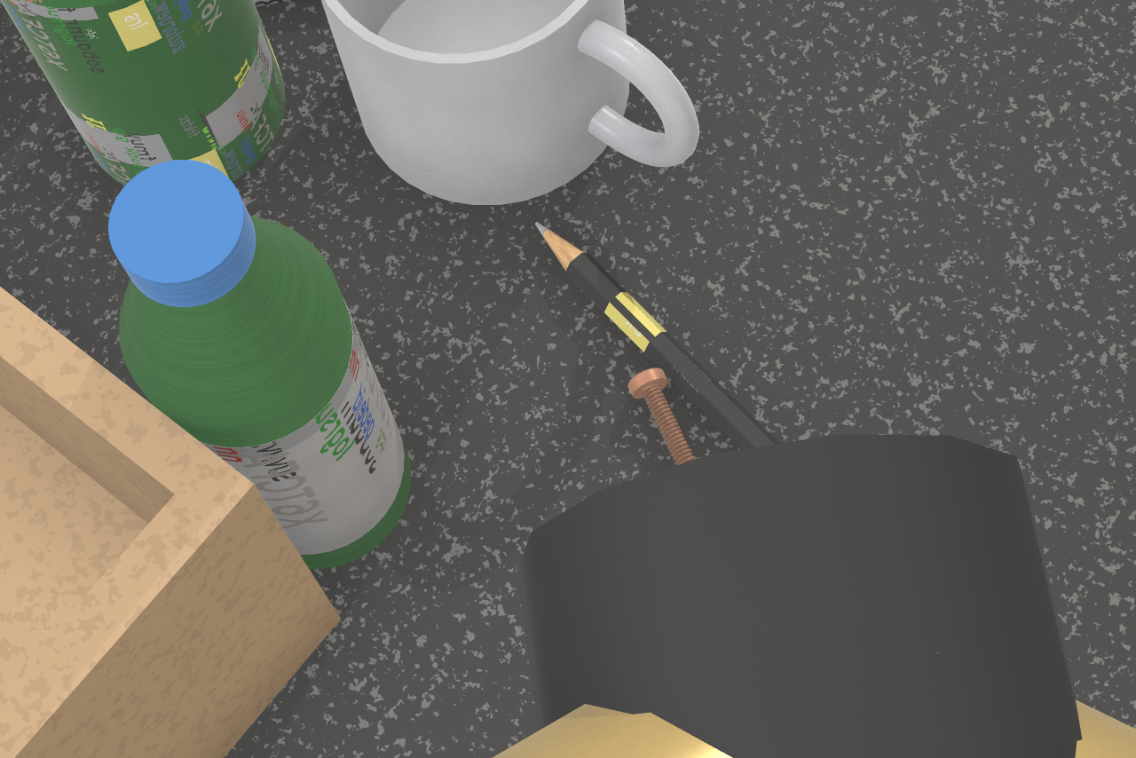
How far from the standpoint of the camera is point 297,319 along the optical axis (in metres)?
0.490

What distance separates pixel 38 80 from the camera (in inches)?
26.72

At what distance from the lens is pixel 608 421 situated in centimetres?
62.1

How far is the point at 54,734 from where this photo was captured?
0.484 metres

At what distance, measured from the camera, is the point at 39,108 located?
67.5cm

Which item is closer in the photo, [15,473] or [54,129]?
[15,473]

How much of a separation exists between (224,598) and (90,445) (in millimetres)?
56

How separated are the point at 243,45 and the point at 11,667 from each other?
7.55 inches

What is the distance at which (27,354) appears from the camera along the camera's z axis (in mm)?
510

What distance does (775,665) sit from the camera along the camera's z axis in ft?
1.180

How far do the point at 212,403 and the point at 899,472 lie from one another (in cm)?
18.5

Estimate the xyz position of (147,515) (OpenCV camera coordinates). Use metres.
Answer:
(-0.119, 0.039, 0.594)

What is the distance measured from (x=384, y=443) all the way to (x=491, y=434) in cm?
5.6

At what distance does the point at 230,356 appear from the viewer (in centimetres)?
48.2

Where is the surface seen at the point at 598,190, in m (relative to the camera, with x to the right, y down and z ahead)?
(0.009, -0.058, 0.650)

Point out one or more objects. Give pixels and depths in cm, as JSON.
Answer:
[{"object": "pencil", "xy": [658, 344], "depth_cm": 61.9}, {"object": "bottle", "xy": [257, 358], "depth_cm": 48.6}]

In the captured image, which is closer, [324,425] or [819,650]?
[819,650]
